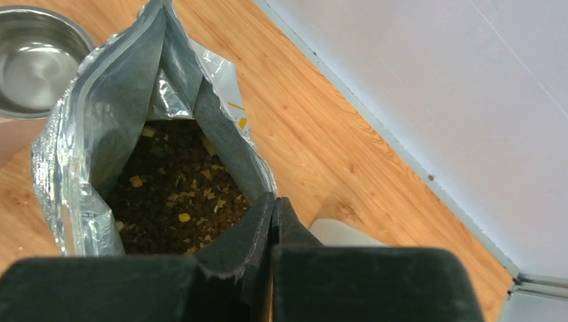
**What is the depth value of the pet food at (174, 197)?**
About 28.2 centimeters

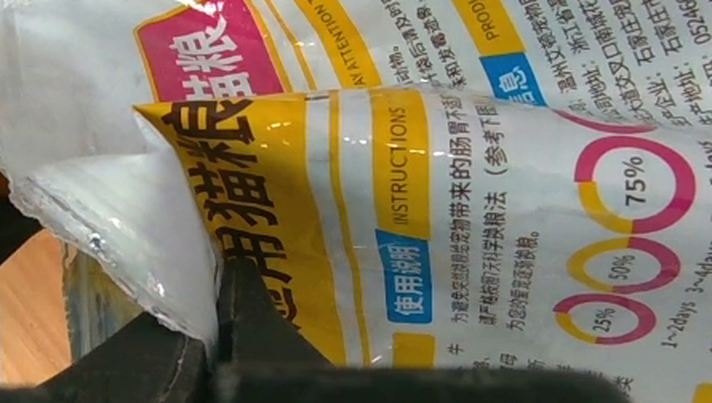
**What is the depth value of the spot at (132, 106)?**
About 13.6 centimeters

